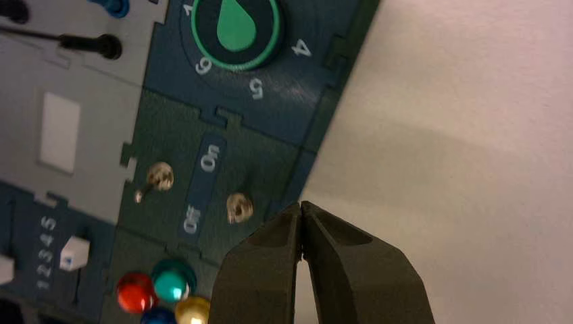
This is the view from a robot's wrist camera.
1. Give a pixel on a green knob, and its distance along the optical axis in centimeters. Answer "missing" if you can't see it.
x=237, y=30, 13 centimetres
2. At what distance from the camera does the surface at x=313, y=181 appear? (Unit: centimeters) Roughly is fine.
17 centimetres.
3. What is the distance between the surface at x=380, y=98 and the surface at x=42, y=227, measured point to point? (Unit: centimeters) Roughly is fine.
25 centimetres.
